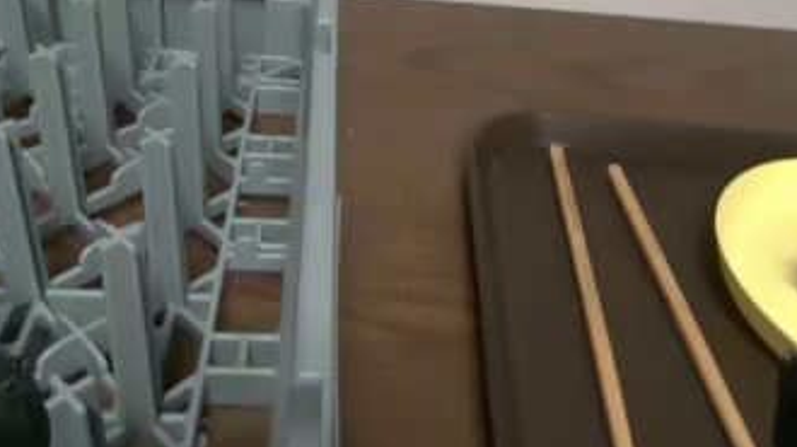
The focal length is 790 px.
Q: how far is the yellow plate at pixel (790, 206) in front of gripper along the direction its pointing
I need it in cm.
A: 27.4
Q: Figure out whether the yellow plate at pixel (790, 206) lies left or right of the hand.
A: right
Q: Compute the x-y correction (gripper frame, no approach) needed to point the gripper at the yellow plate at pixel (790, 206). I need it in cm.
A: 20.2 to the right, 14.7 down
